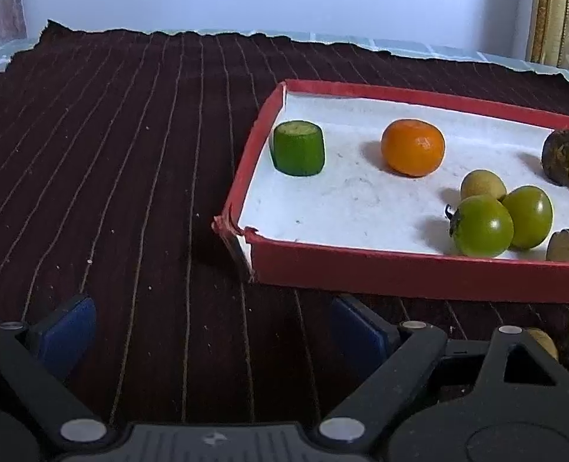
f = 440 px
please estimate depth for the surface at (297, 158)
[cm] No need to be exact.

Approx. 27 cm.

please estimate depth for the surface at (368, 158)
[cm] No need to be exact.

Approx. 30 cm.

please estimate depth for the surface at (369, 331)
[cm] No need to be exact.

Approx. 11 cm.

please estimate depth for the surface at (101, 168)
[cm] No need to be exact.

Approx. 28 cm.

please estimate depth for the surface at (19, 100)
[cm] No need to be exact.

Approx. 38 cm.

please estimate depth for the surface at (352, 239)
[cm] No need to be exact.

Approx. 23 cm.

